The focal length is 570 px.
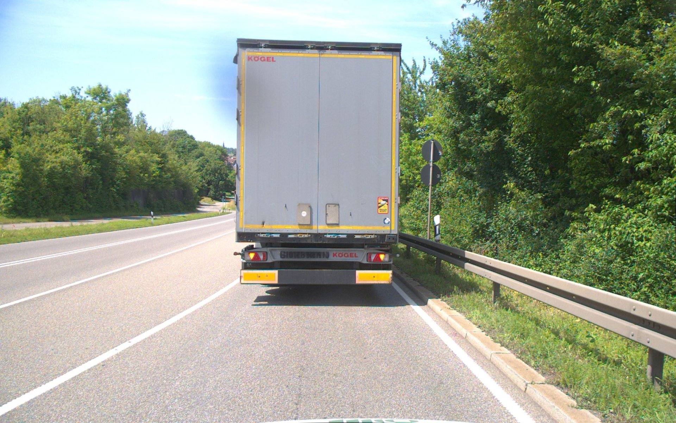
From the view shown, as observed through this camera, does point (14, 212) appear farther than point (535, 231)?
Yes

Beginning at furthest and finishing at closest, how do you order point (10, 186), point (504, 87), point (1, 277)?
point (10, 186)
point (504, 87)
point (1, 277)

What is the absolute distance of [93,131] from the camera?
5507 centimetres

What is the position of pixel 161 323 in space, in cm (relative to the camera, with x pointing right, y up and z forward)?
(-239, -144, 748)

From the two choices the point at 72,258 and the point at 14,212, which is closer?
the point at 72,258

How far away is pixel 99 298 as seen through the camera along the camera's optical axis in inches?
369

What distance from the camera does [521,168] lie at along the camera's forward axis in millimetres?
15305

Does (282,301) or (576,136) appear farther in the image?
(576,136)

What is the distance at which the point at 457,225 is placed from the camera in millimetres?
18665

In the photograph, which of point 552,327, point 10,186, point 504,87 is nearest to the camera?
point 552,327

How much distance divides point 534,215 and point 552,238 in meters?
0.67

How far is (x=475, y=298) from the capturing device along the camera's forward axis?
8365 millimetres

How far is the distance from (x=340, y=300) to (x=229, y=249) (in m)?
11.9

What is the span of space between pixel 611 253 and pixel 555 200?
5420 millimetres

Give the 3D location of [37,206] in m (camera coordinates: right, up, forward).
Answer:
(-23.74, 0.09, 44.07)

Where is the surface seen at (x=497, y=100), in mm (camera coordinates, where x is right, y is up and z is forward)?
(4131, 2745, 15272)

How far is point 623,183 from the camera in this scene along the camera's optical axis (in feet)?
39.7

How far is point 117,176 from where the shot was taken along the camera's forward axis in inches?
2278

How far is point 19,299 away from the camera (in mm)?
9205

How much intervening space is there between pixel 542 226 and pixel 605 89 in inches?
204

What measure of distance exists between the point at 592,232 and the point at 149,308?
7666mm

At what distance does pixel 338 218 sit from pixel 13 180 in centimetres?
3889

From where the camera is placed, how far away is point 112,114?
6690cm
